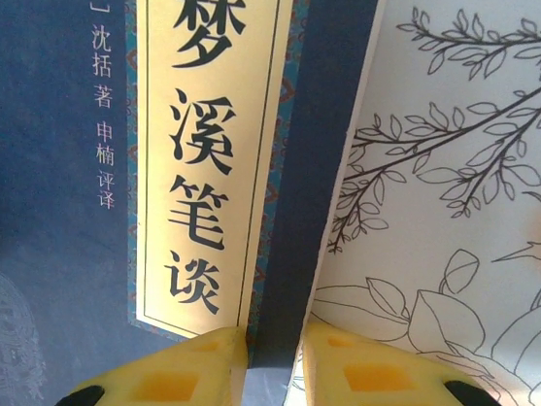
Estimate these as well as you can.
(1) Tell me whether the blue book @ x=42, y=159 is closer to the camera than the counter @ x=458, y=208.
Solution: No.
